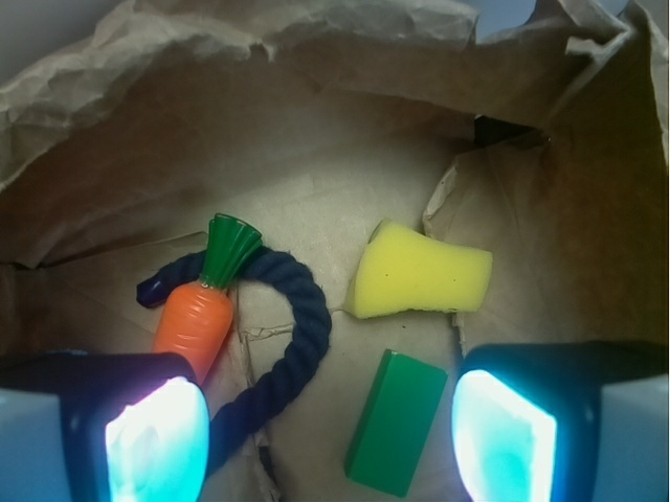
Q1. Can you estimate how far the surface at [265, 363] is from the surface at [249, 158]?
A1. approximately 3.9 inches

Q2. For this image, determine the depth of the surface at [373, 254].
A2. approximately 5.7 inches

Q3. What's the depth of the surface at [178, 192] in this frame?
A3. approximately 6.6 inches

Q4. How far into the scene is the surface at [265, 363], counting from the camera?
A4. approximately 6.5 inches

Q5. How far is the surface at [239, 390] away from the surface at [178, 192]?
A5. approximately 3.9 inches

